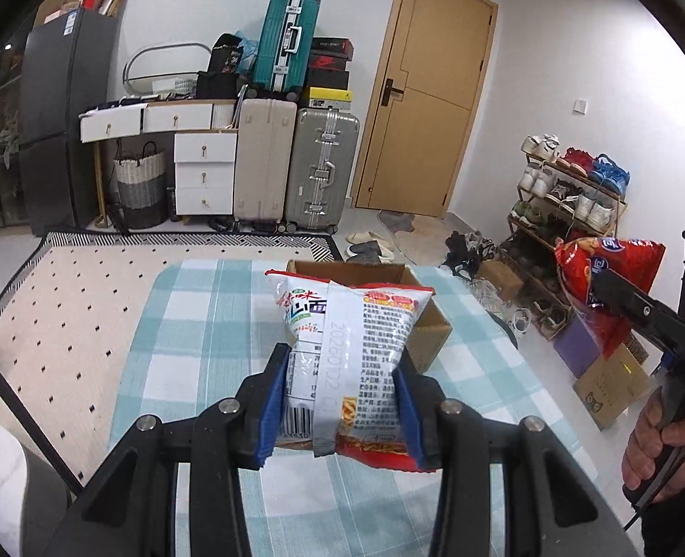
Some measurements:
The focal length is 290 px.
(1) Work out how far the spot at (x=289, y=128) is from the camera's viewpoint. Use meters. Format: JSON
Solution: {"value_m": 1.69}
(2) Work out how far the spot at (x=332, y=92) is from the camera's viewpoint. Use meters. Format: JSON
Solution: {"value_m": 1.75}
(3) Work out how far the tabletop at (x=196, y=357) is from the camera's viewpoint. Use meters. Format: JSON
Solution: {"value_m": 0.42}
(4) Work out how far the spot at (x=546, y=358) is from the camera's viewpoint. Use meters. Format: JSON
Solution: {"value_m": 1.47}
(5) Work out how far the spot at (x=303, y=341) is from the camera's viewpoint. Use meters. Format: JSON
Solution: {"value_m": 0.11}
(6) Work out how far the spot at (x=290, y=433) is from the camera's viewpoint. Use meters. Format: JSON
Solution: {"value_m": 0.10}
